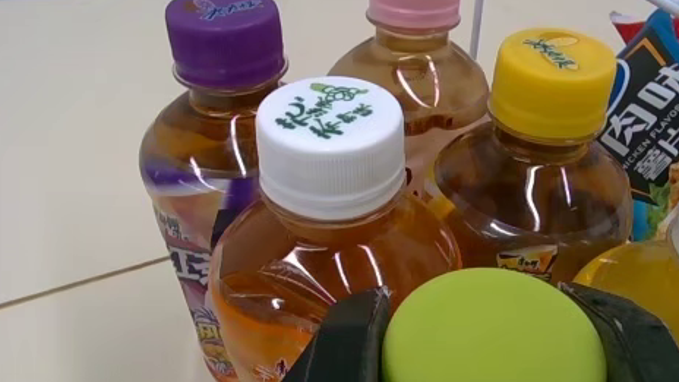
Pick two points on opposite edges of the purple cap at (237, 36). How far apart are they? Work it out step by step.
Actual span ≈ 2.8 cm
Opposite edges: (171, 45), (280, 31)
Span in the image = sqrt((280 - 171)^2 + (45 - 31)^2) = 110 px
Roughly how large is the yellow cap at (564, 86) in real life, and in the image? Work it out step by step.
Actual span ≈ 2.7 cm
Opposite edges: (495, 72), (607, 95)
Span in the image = sqrt((607 - 495)^2 + (95 - 72)^2) = 114 px
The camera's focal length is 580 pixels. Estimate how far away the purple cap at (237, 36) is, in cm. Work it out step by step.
Distance from the camera = focal length * actual span / span in the image = 580 * 2.8 / 110 = 14.8 cm
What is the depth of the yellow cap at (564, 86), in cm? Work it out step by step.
Distance from the camera = focal length * actual span / span in the image = 580 * 2.7 / 114 = 13.7 cm
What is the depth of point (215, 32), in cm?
14.1
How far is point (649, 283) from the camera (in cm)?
11.6
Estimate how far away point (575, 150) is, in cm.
14.9
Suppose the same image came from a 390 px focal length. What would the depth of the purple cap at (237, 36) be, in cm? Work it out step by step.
Distance from the camera = focal length * actual span / span in the image = 390 * 2.8 / 110 = 9.9 cm
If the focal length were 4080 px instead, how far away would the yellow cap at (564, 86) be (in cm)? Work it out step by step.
Distance from the camera = focal length * actual span / span in the image = 4080 * 2.7 / 114 = 96.6 cm
